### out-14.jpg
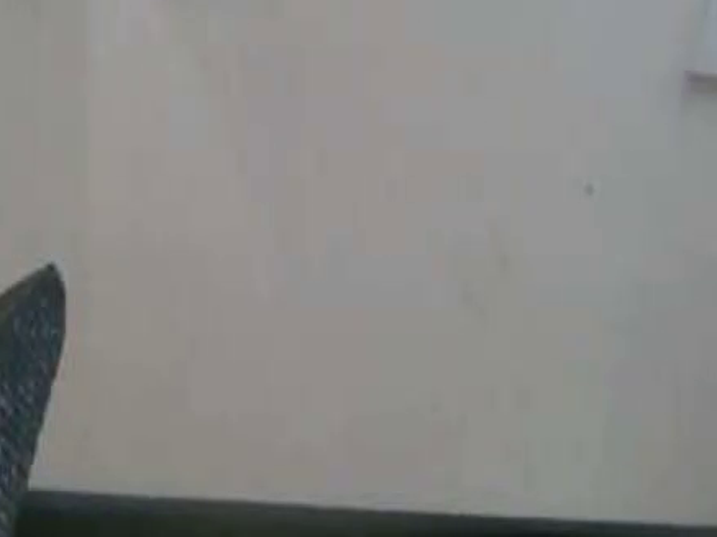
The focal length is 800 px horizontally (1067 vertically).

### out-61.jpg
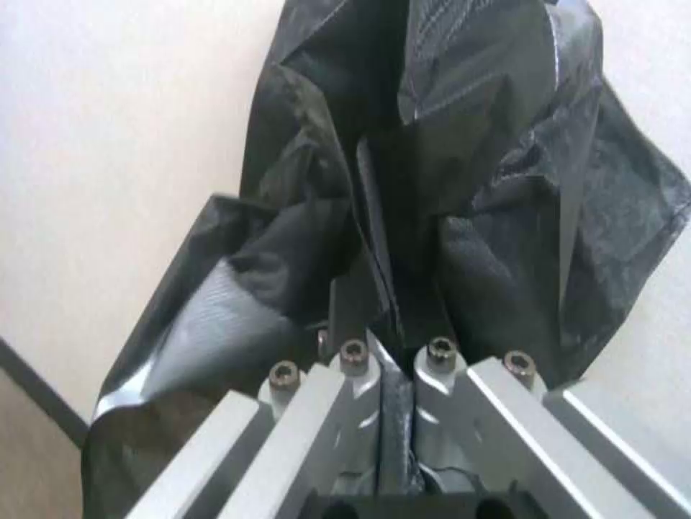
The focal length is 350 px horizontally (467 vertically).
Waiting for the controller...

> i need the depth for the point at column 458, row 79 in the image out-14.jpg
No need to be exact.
44 cm
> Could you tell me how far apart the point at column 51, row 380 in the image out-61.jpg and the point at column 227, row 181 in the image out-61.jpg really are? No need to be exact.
59 cm
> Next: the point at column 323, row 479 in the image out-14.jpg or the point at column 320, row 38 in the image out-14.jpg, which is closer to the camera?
The point at column 320, row 38 in the image out-14.jpg
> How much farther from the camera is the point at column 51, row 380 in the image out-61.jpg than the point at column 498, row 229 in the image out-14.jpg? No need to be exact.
18 cm
